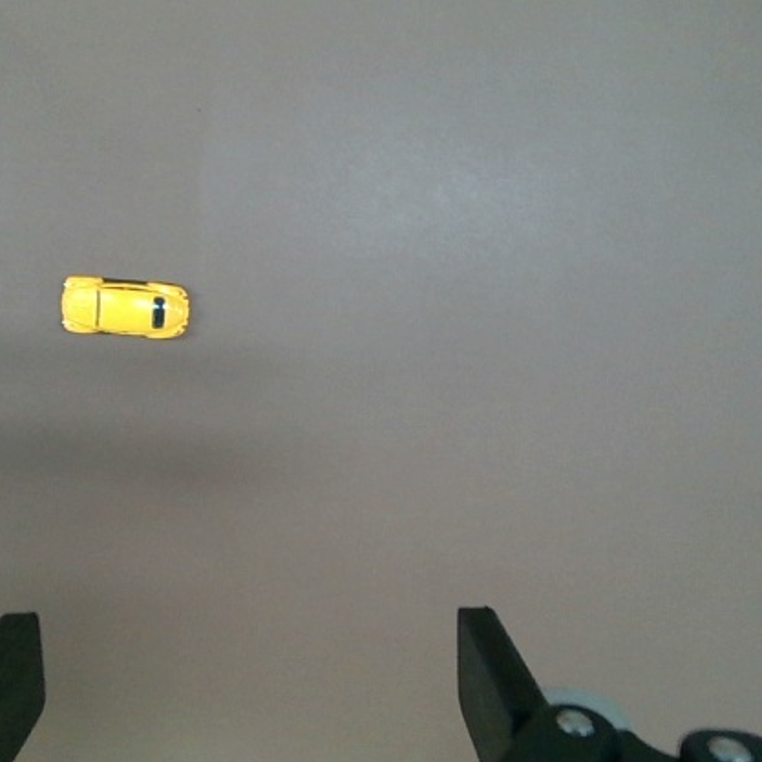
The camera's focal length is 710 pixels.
**the yellow beetle car, width
Answer in millimetres. Just the number.**
43

**How long is the yellow beetle car from one end to the other, in millimetres? Just the number.**
102

